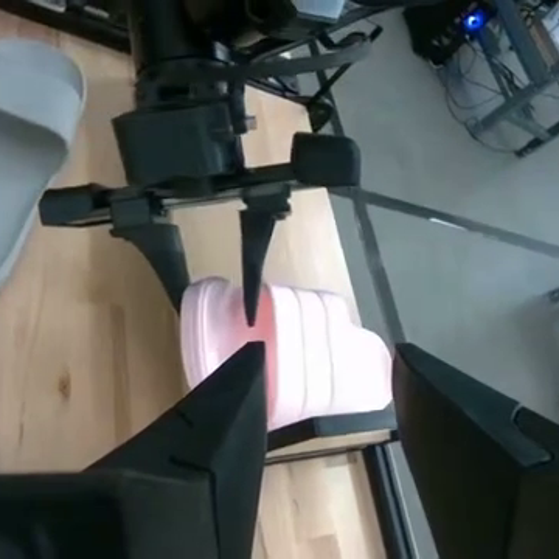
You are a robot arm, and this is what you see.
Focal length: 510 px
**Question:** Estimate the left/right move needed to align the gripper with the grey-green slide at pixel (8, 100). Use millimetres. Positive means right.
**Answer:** -226

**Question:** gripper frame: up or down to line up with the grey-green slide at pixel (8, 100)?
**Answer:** up

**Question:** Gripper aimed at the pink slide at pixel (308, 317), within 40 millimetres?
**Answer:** No

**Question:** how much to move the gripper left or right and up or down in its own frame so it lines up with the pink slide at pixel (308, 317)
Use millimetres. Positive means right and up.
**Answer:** -3, -71

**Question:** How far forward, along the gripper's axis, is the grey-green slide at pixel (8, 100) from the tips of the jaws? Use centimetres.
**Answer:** 30.3

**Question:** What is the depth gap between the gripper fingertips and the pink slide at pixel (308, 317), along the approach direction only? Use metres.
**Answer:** 0.174

